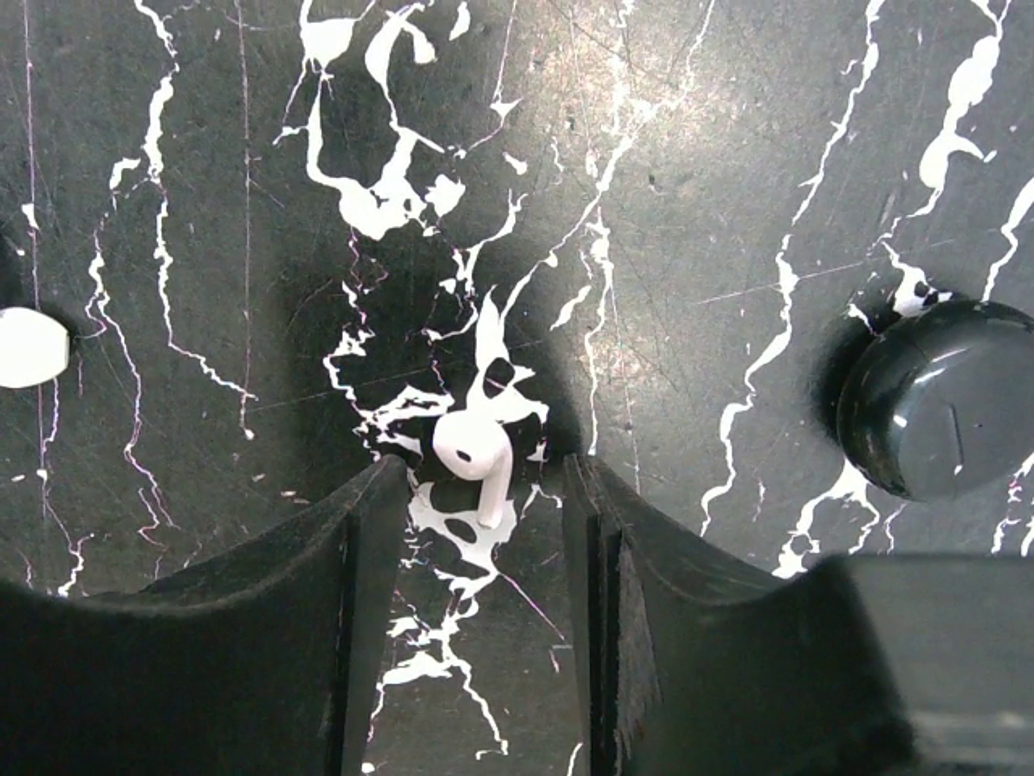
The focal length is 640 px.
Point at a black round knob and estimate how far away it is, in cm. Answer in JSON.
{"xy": [934, 411], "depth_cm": 13.7}
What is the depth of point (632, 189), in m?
0.13
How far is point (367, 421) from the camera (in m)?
0.15
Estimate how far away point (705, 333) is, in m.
0.15
